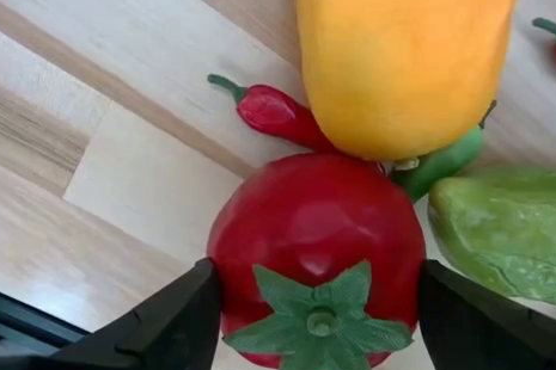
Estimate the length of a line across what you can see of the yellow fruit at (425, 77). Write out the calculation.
Actual size ≈ 4.7 cm
Endpoints: (304, 77), (499, 77)
Apparent size = 499 − 304 = 195 px
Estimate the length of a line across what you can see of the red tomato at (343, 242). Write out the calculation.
Actual size ≈ 5.6 cm
Endpoints: (208, 245), (423, 241)
Apparent size = √((423 − 208)² + (245 − 241)²) = 215 px
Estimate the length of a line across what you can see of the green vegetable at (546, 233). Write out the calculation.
Actual size ≈ 4.2 cm
Endpoints: (540, 299), (552, 172)
Apparent size = √((552 − 540)² + (299 − 172)²) = 128 px
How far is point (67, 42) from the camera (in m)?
0.124
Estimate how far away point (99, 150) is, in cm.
13.9
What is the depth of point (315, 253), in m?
0.089
